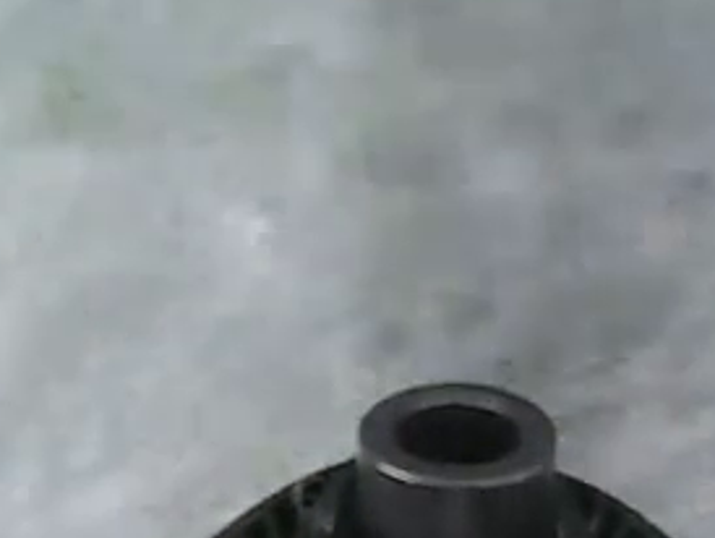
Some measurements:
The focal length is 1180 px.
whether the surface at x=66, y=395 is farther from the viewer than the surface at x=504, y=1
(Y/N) Y
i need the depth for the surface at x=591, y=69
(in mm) Depth: 123 mm.
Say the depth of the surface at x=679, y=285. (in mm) Its depth is about 127 mm.
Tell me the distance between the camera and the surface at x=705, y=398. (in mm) The surface at x=705, y=398 sits about 130 mm away.
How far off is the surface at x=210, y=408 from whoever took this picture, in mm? Around 141 mm.
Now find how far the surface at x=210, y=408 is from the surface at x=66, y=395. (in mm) 17 mm or so.
